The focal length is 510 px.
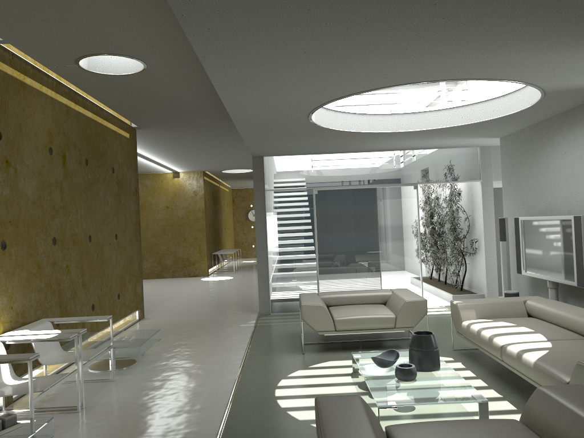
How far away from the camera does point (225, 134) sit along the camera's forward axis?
9727 millimetres

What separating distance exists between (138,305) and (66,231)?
9.70 ft

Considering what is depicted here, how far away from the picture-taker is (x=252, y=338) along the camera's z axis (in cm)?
682

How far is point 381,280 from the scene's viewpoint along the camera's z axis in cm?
860

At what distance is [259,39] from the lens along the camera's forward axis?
3.21 m

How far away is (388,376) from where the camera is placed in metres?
4.25

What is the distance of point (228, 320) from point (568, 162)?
5.39m

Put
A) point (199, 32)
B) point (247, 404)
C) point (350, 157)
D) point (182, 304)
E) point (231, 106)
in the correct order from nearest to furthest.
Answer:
1. point (199, 32)
2. point (247, 404)
3. point (231, 106)
4. point (350, 157)
5. point (182, 304)

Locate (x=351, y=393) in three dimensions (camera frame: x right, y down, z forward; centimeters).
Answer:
(52, 154, 446)

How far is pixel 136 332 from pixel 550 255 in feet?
16.6

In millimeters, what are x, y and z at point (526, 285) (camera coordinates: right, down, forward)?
(3327, 944, 7188)

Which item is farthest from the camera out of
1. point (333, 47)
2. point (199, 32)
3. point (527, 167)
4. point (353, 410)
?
point (527, 167)

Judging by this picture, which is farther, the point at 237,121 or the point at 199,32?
the point at 237,121

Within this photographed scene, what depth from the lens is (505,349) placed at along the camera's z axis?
168 inches

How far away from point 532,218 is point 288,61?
168 inches

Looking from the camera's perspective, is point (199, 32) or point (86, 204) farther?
point (86, 204)

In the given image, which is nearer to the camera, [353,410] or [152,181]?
[353,410]

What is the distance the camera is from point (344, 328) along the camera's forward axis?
586 centimetres

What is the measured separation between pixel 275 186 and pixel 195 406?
15.9 ft

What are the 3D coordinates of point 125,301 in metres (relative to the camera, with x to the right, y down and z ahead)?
(-2.59, 1.29, 7.89)

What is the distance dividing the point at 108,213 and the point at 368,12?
5.53 m

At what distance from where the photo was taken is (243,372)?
5.25m

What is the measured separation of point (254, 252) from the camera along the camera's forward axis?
23.7m
